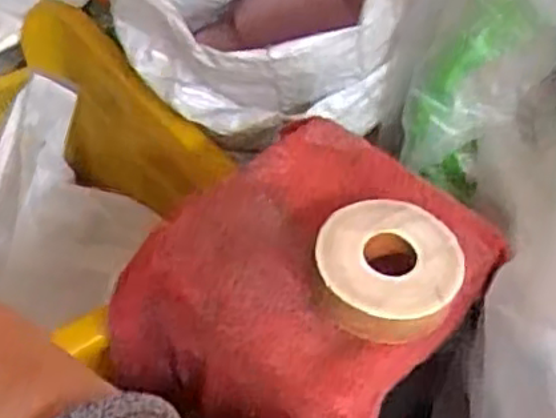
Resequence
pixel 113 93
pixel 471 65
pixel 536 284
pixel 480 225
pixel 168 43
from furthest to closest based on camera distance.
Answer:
pixel 113 93
pixel 168 43
pixel 471 65
pixel 480 225
pixel 536 284

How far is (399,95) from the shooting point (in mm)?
742

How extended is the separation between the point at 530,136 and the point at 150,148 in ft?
1.309

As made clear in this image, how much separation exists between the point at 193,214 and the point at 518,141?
0.293 metres

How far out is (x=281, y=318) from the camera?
0.523 metres

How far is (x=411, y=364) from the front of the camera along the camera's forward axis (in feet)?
1.732

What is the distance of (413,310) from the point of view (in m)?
0.502

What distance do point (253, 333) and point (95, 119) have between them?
0.490 m

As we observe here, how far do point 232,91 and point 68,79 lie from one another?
0.926 feet

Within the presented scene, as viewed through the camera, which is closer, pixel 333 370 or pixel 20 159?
pixel 333 370

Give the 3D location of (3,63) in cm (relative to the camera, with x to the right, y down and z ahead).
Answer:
(-31.7, -16.8, 91.7)

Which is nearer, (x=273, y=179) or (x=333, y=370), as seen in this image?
(x=333, y=370)

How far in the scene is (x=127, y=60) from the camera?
2.719 ft

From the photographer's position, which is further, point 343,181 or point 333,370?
point 343,181

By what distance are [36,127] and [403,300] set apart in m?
0.625

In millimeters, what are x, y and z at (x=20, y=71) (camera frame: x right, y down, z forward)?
(-306, -164, 946)

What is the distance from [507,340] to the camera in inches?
19.88

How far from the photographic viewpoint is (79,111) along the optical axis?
0.955 m

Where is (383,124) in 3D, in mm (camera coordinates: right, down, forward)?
(101, -81, 751)

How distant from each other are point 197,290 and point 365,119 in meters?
0.293

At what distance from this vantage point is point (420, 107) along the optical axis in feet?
2.233

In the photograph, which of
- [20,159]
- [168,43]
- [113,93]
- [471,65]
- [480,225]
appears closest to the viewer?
[480,225]

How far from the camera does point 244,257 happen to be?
1.817 feet
